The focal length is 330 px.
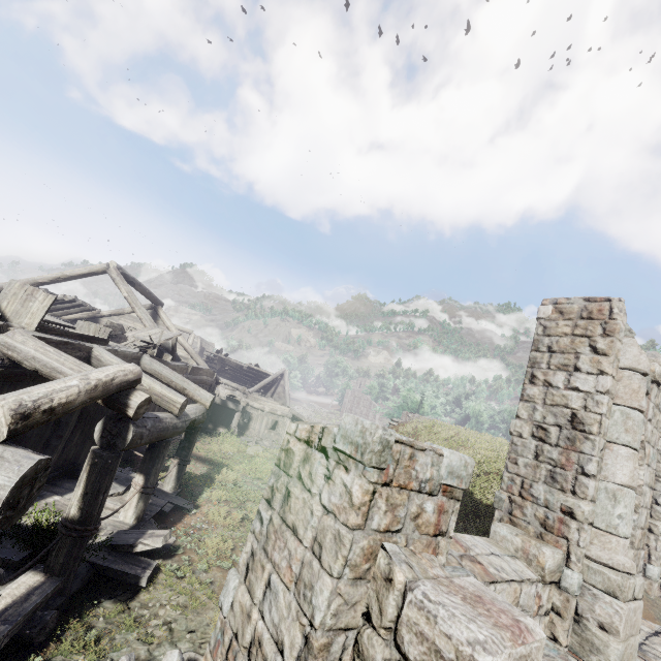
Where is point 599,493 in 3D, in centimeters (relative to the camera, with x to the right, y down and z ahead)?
(419, 253, 515)

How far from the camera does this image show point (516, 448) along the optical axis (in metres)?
6.01

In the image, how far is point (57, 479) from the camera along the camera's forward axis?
741cm

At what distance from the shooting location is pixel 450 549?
4.14 m

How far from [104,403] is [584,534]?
7553 millimetres

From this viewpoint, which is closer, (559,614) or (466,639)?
(466,639)

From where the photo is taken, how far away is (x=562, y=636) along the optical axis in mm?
4652

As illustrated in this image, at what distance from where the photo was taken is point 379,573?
2428 millimetres

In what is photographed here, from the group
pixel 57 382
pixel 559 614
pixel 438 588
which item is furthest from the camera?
pixel 559 614

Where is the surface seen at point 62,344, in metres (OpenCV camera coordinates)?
(-5.16, 0.27, 6.37)

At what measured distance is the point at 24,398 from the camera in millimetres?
3340

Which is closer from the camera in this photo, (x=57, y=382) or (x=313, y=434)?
(x=313, y=434)

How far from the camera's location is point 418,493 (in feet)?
9.00

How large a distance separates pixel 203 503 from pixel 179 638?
440cm

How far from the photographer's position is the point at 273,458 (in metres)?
16.2

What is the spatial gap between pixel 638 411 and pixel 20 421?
8.33 metres

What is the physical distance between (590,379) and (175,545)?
8360mm

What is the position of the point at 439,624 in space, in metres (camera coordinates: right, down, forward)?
(0.65, 1.75, 1.97)

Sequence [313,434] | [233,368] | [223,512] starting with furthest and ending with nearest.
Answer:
[233,368] → [223,512] → [313,434]

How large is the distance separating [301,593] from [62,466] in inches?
308

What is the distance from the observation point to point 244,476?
39.1 feet

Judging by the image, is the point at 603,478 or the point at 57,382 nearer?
the point at 57,382

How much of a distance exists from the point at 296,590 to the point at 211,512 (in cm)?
654
